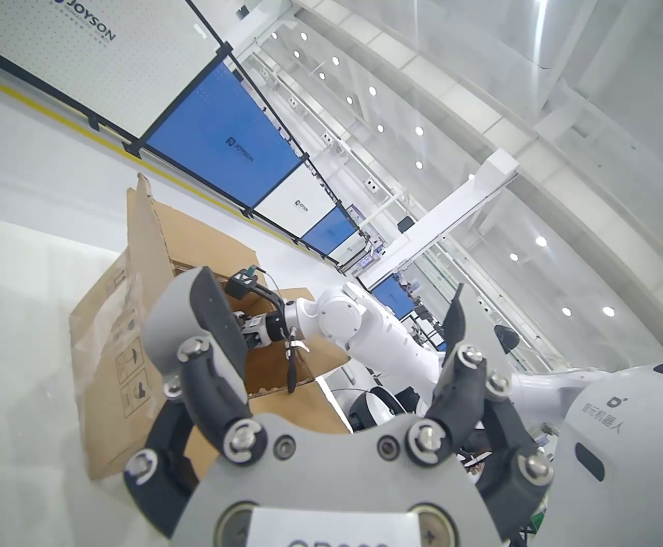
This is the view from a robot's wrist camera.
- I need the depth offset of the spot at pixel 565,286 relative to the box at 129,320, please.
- 5.66 m.
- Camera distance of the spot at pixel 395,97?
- 6.36 m.
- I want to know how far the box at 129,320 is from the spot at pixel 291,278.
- 3.00 m.
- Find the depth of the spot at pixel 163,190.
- 2.04 m.
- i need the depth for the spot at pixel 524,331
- 6.81 m.
